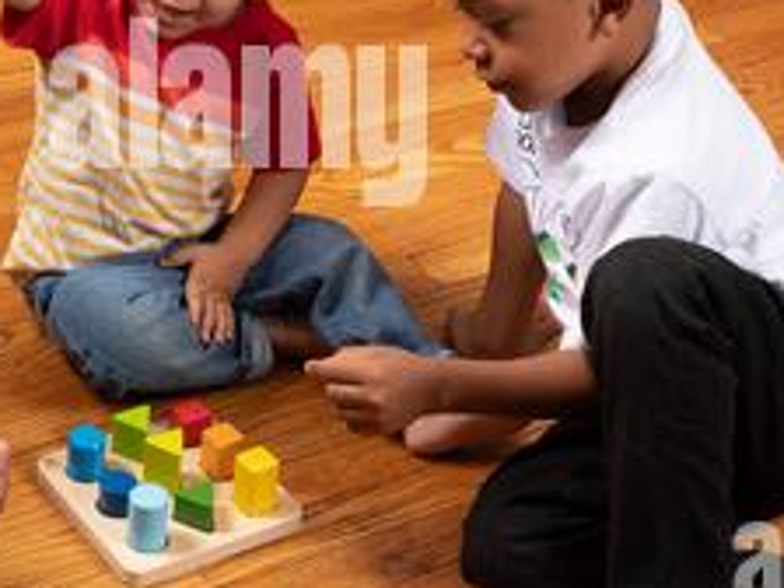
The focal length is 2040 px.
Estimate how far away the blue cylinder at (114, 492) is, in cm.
165.8
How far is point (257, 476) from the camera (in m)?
1.662
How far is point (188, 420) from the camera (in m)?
1.758
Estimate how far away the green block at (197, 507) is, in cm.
164.2
